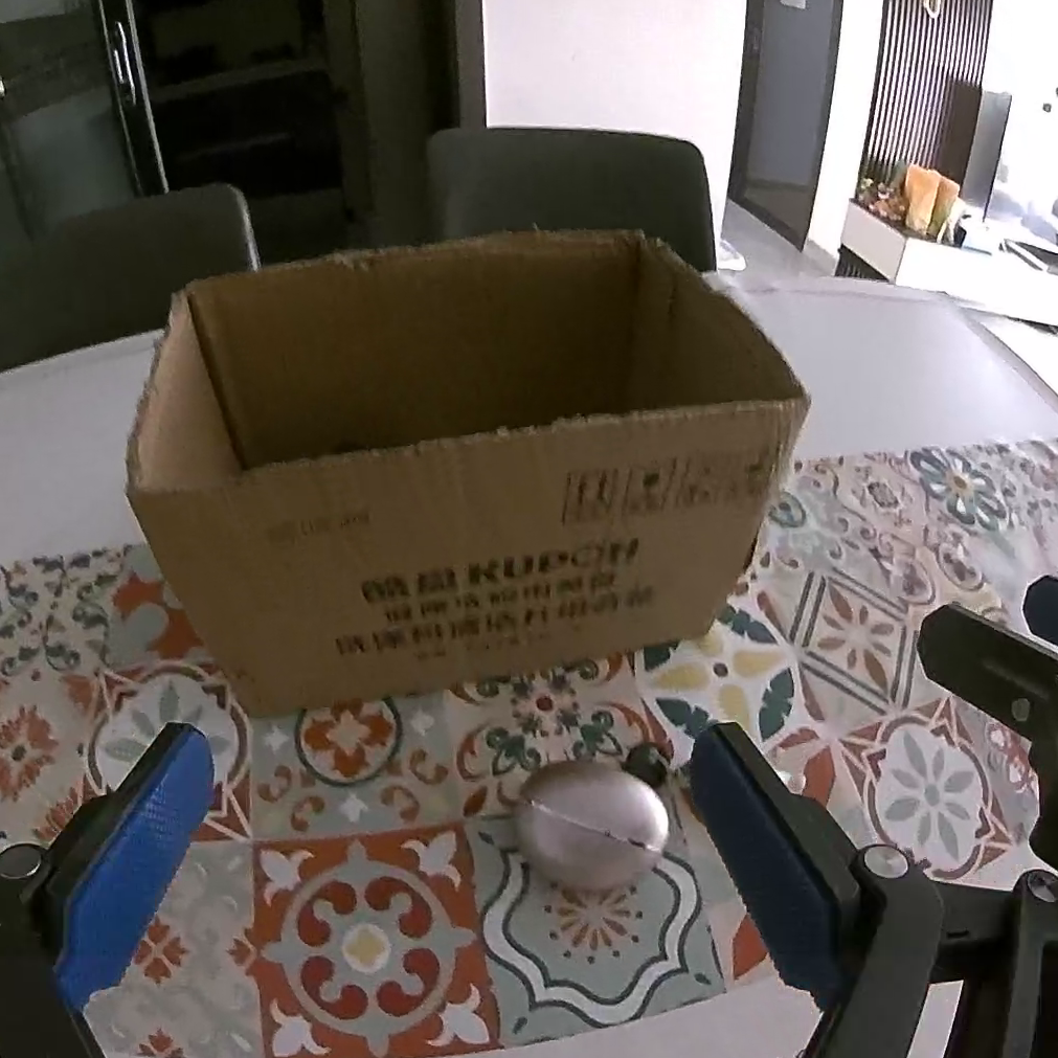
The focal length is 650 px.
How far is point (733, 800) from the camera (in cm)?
9.2
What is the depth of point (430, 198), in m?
0.691
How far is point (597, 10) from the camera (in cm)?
94.7
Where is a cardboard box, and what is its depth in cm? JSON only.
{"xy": [403, 469], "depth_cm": 18.6}
